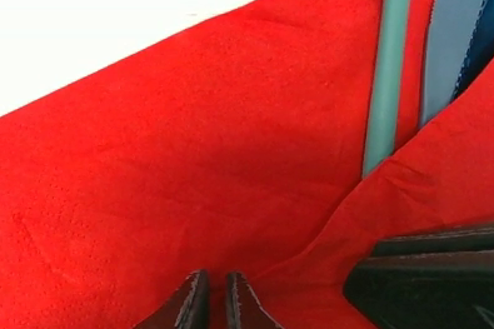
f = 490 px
Should the jaws be shifted right to match up with the teal spoon at <378, 121>? (Y/N)

Y

How much more forward travel do the fingers need to be level with the red paper napkin at <208, 150>?

around 2.9 cm

What forward distance along the approach axis separates the fingertips from the teal spoon at <378, 121>?

around 3.8 cm

Estimate how far the red paper napkin at <208, 150> sits to the left or right of the gripper tips.

left: 0.3 cm

